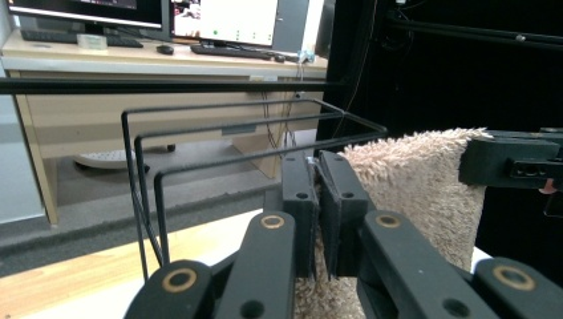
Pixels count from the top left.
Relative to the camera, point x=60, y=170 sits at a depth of one hundred sixty-one centimetres.
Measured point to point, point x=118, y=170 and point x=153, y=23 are eighty-six centimetres apart.
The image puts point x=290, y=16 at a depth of four hundred nine centimetres.
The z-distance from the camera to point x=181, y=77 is one hundred twenty-eight centimetres.
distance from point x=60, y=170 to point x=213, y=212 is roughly ninety-two centimetres
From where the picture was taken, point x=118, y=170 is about one hundred seventy centimetres away.
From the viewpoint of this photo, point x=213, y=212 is one hundred fifty-one centimetres away.
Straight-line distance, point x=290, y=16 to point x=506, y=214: three hundred eighty-one centimetres.
